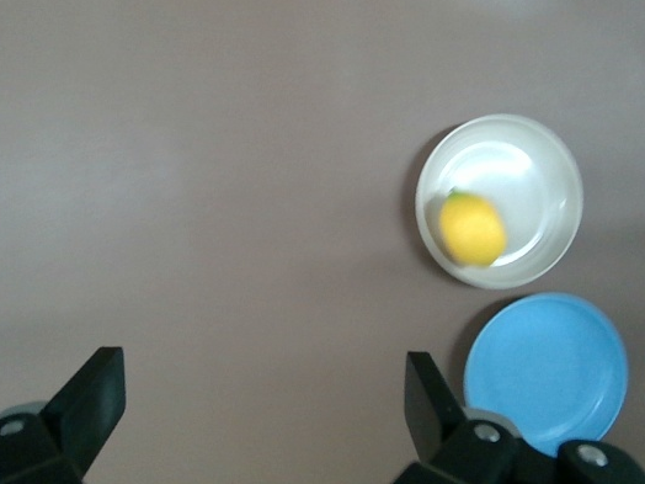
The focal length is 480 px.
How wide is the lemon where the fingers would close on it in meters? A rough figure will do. Roughly 0.07 metres.
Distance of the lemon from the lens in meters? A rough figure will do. I'd say 0.51 metres.
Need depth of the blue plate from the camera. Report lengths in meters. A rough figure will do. Close to 0.57 metres.
